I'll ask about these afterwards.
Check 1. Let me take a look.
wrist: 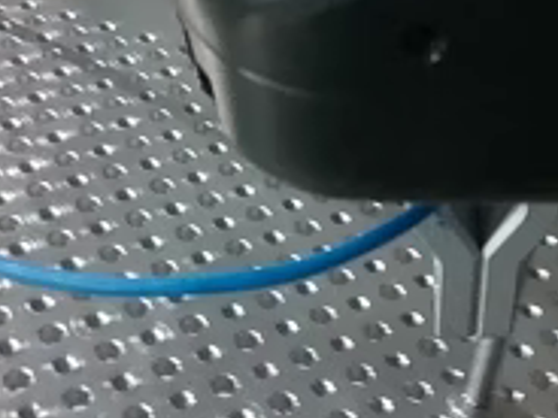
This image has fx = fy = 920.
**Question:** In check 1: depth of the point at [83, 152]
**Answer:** roughly 0.383 m

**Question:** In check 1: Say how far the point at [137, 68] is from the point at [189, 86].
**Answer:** roughly 0.026 m

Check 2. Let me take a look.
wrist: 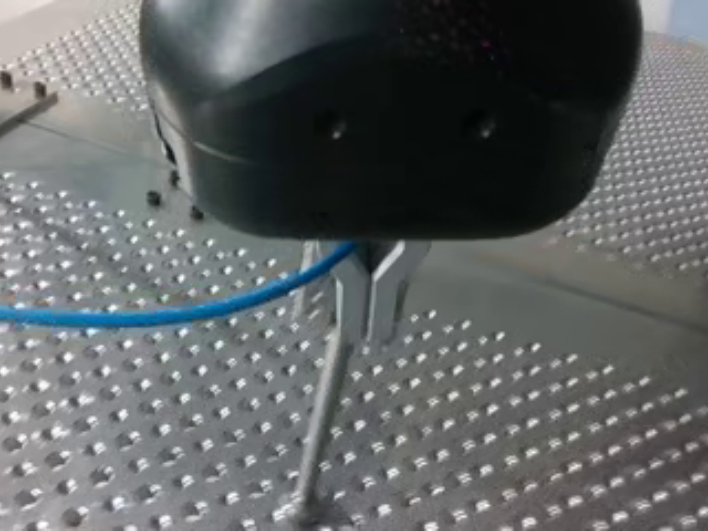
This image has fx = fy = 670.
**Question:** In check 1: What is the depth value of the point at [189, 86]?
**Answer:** roughly 0.419 m

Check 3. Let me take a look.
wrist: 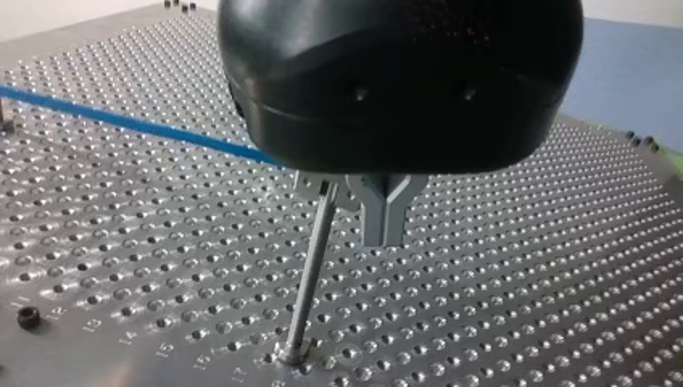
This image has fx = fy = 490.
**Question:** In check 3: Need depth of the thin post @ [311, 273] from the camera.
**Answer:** roughly 0.236 m

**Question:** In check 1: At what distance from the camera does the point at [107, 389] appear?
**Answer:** roughly 0.299 m

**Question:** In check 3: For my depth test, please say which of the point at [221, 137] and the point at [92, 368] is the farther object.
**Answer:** the point at [221, 137]

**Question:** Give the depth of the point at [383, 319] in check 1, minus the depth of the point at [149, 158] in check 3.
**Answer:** -0.075 m

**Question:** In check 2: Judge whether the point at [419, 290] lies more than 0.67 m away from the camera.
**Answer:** no

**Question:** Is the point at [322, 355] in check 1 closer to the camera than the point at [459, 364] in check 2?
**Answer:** yes

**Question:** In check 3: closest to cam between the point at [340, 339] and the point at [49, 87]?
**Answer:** the point at [340, 339]

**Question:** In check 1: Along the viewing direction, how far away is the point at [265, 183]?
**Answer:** roughly 0.374 m

